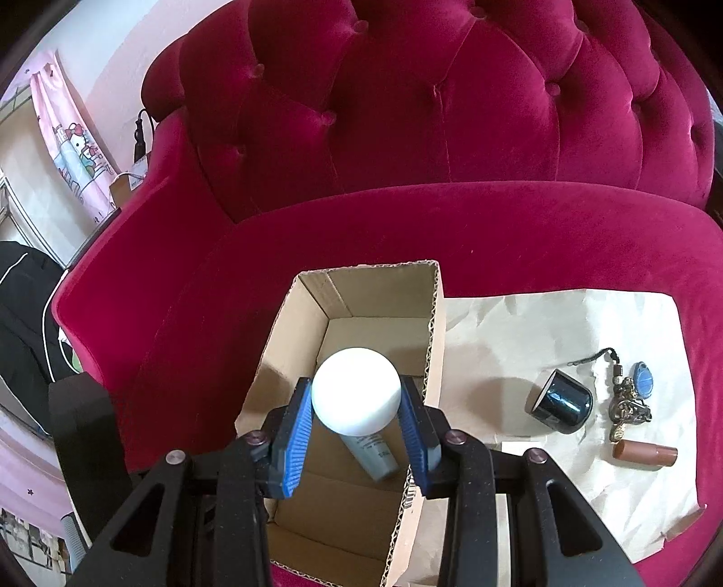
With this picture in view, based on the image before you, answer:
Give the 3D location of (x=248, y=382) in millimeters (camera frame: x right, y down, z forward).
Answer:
(-109, 68, 257)

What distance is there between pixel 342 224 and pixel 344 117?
0.579 feet

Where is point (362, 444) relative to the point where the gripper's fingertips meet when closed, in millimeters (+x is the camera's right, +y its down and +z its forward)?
(2, 49, 38)

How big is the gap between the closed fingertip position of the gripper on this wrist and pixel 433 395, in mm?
49

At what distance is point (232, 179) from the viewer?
462 millimetres

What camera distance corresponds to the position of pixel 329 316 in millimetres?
264

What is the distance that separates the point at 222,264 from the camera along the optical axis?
41.8 centimetres

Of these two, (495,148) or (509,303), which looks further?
(495,148)

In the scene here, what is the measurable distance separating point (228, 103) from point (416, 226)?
405 mm

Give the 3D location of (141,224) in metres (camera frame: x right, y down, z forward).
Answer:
(-0.366, -0.151, 0.347)

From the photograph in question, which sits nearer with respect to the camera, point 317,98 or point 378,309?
point 378,309

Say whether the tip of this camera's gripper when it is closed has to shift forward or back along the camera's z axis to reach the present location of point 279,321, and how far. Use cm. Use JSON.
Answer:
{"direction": "forward", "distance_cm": 7.0}

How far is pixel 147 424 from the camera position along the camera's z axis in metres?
0.27

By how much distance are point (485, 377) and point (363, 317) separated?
119 mm

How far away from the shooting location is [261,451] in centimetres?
7.3

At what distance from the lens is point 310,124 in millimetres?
363

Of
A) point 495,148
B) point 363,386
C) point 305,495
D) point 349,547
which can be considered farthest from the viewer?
point 495,148

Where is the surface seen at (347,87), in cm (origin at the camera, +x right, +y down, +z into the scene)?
(-1.6, -33.1, 30.7)

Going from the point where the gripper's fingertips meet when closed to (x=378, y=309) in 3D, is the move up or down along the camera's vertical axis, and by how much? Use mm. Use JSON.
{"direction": "up", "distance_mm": 41}

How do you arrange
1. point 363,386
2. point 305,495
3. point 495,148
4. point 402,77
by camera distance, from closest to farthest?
point 363,386
point 305,495
point 402,77
point 495,148

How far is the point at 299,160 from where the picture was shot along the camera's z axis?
16.20 inches

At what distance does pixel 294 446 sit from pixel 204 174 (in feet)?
1.90

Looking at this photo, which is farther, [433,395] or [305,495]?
[305,495]

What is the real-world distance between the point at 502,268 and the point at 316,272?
0.18 meters

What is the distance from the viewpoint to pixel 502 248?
0.26 metres

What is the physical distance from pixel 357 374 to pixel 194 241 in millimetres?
491

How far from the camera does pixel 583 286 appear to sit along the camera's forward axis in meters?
0.20
